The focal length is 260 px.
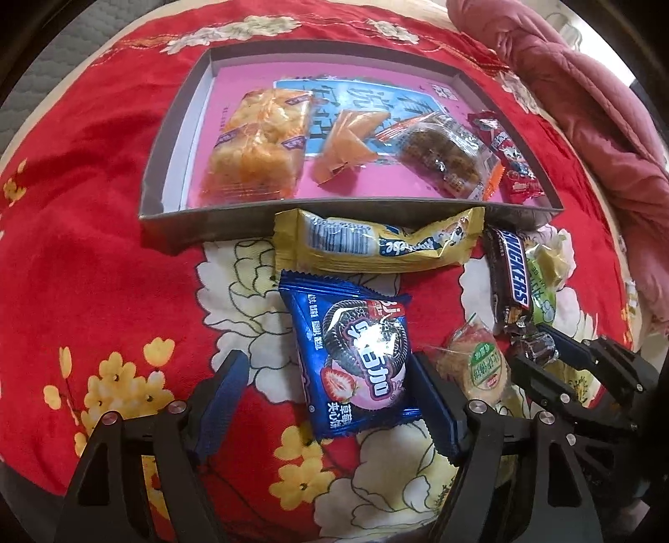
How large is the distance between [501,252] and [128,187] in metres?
0.252

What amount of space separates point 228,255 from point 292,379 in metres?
0.067

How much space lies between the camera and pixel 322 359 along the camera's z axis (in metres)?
0.098

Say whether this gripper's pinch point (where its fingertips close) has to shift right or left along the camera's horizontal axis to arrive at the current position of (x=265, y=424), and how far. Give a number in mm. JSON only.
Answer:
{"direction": "left", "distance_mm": 28}

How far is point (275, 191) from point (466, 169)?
0.412 ft

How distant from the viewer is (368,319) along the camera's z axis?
0.107m

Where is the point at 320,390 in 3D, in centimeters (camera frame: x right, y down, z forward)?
(-0.3, 4.1, 9.5)

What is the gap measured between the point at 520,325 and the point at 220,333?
17.9cm

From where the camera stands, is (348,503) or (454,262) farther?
(454,262)

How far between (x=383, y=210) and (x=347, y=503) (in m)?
0.144

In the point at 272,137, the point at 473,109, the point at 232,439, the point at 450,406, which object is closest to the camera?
the point at 450,406

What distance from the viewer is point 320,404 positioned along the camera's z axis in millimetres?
94

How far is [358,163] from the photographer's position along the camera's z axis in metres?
0.131

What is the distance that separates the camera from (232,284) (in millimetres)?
118

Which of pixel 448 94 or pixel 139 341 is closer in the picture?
pixel 139 341

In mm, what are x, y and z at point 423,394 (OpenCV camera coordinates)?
(37, 42, 90)

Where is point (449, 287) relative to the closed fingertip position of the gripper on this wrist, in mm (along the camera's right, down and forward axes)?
(70, -34, 8)

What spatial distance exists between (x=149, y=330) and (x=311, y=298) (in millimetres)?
81

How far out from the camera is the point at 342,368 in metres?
0.098

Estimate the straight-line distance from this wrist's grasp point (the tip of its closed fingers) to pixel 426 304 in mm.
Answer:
59

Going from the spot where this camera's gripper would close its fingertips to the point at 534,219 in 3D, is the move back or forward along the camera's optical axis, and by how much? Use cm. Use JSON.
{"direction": "forward", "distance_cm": 2.1}

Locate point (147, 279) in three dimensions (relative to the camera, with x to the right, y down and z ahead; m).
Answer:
(-0.090, -0.004, 0.105)

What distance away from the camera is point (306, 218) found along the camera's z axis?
107 millimetres

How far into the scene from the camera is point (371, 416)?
97mm

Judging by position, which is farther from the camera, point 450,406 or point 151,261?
point 151,261

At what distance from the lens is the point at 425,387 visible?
0.292ft

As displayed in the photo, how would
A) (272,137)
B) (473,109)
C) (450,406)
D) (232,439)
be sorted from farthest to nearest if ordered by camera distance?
(473,109)
(272,137)
(232,439)
(450,406)
